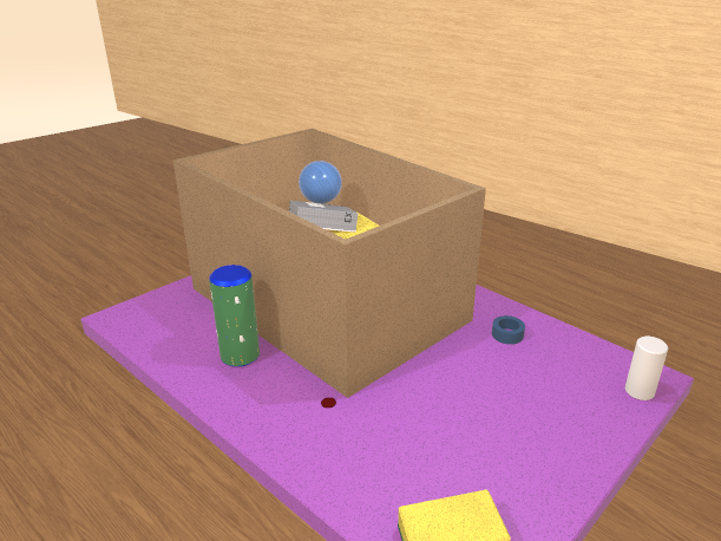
**Question:** What is the Euclidean distance between the sponge at (453, 527) and the surface at (631, 376) (inches)? Digits only.
**Answer:** 13.6

**Question:** How far is the box at (326, 215) to the ball at (320, 182) (inches)? Digits only.
**Answer:** 2.4

**Question:** From the camera's point of view, is the sponge at (453, 527) more than 17 inches away?
**Answer:** Yes.

